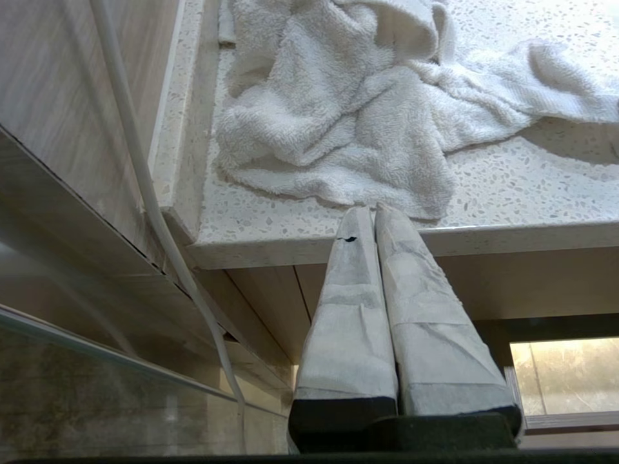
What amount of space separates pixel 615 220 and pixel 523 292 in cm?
19.4

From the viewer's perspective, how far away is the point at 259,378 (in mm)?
548

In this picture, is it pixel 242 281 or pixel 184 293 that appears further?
pixel 242 281

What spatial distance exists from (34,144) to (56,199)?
1.09 inches

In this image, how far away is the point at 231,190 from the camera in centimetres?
26.6

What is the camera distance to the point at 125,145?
21.5 cm

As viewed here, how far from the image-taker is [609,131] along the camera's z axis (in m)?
0.246

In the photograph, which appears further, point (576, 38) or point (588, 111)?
point (576, 38)

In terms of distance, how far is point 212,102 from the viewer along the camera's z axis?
0.299m

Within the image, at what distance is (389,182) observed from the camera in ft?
0.831

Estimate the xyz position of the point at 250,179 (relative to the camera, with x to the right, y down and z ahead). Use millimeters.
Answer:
(-36, -32, 260)

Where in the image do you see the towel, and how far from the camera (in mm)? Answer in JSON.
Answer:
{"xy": [374, 122], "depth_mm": 256}

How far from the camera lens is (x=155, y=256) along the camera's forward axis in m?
0.239

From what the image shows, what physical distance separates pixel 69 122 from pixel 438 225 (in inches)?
7.73

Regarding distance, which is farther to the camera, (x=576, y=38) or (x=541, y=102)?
(x=576, y=38)

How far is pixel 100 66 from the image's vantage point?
0.198 m

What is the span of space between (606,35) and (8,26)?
396mm

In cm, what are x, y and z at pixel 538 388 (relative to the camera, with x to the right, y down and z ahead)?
(41.2, 28.3, 71.5)
